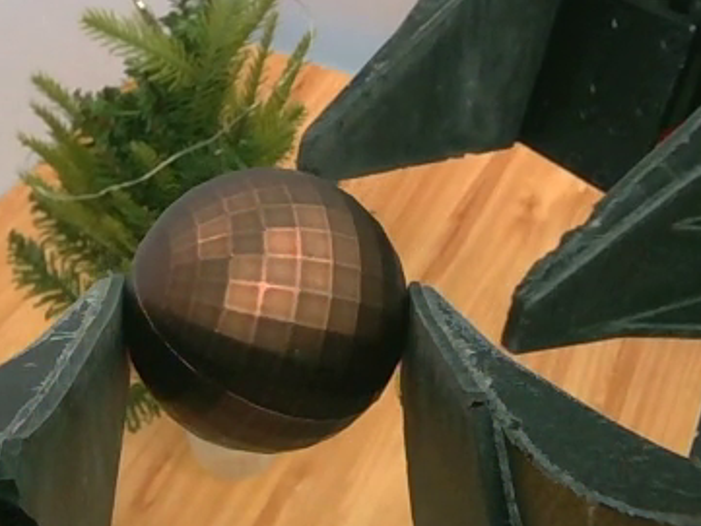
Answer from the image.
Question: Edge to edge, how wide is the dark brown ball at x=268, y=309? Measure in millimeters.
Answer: Somewhere near 43 mm.

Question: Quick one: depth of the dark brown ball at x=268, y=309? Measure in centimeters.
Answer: 12.3 cm from the camera.

